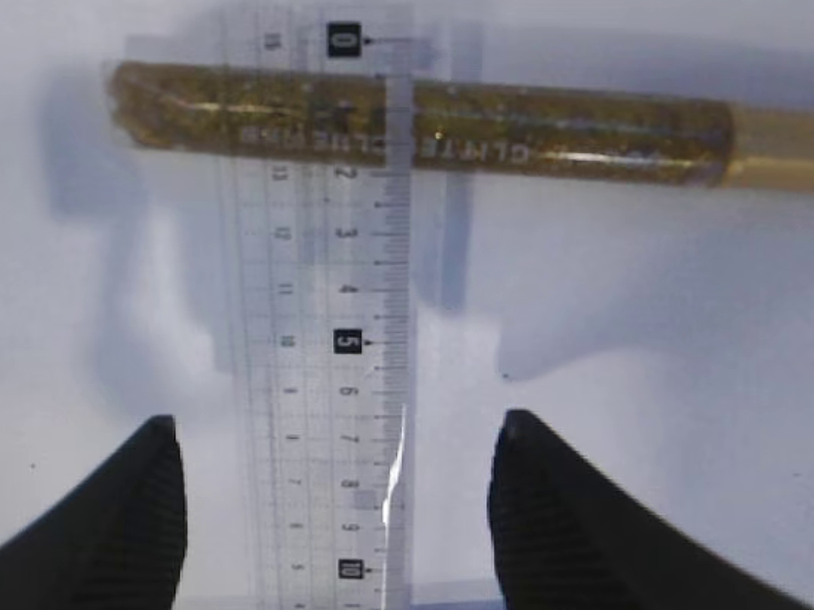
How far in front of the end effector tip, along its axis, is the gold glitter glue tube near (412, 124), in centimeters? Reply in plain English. The gripper's remaining advance to be level with the gold glitter glue tube near (412, 124) is 1.7 cm.
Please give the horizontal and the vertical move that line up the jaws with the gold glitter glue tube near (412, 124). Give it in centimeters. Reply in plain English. The planar move that aligns the end effector with the gold glitter glue tube near (412, 124) is 1.3 cm to the right and 4.8 cm up.
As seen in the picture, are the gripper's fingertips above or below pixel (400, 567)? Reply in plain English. The gripper's fingertips appear above pixel (400, 567) in the picture.
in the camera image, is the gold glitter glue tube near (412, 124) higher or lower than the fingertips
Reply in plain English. In the camera image, the gold glitter glue tube near (412, 124) appears higher than the fingertips.
